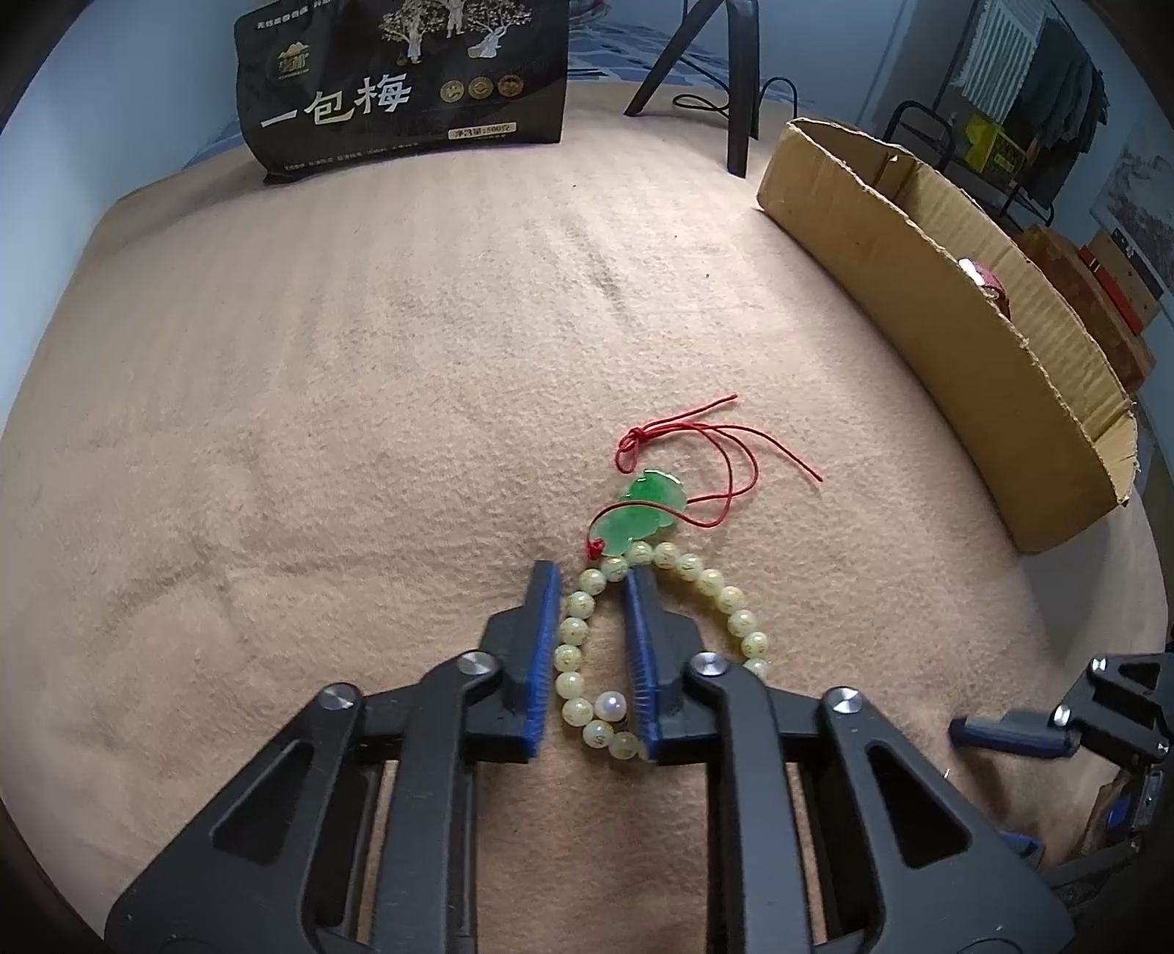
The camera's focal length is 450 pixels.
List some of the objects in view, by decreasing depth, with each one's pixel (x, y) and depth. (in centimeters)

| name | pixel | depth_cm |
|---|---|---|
| green jade pendant | [618, 528] | 12.4 |
| white pearl bead | [666, 554] | 12.1 |
| white pearl bead | [640, 552] | 12.0 |
| white pearl bead | [690, 566] | 11.9 |
| white pearl bead | [613, 569] | 11.9 |
| white pearl bead | [710, 582] | 11.8 |
| white pearl bead | [591, 581] | 11.8 |
| white pearl bead | [729, 599] | 11.6 |
| white pearl bead | [580, 604] | 11.5 |
| white pearl bead | [740, 623] | 11.4 |
| white pearl bead | [756, 643] | 11.1 |
| white pearl bead | [566, 658] | 10.7 |
| white pearl bead | [571, 685] | 10.3 |
| white pearl bead | [610, 706] | 10.2 |
| white pearl bead | [577, 712] | 10.1 |
| white pearl bead | [596, 734] | 9.9 |
| white pearl bead | [624, 745] | 9.7 |

